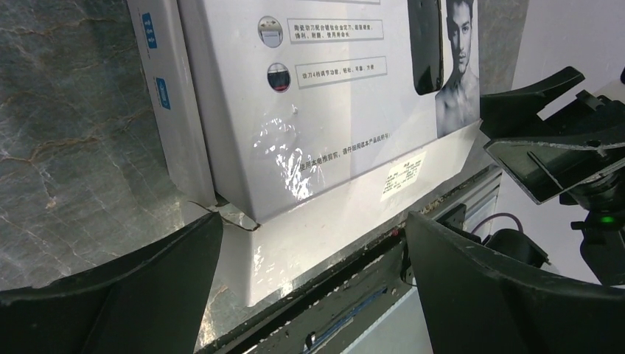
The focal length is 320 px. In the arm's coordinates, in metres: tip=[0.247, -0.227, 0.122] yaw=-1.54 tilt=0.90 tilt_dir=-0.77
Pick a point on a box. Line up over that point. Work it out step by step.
Box: pixel (324, 110)
Spot straight below the gripper: (293, 208)
Error right in the image ~ 0.027 m
Error up in the image ~ 0.046 m
Image right, in the arm's axes = (cos(yaw), sin(yaw)) = (cos(-1.54), sin(-1.54)) = (0.031, -1.000)
Image up, in the arm's axes = (-sin(yaw), cos(yaw)) = (1.000, 0.031)
Move = error right * image right + error up * image up = 0.027 * (0.031, -1.000) + 0.046 * (1.000, 0.031) = (0.047, -0.026) m
Target = tip + move = (0.247, -0.227) + (0.047, -0.026) = (0.294, -0.253) m
Distance to move = sqrt(0.047**2 + (-0.026)**2) = 0.054 m
Lined up to begin with (within 0.02 m)? 0.054 >= 0.02, so no
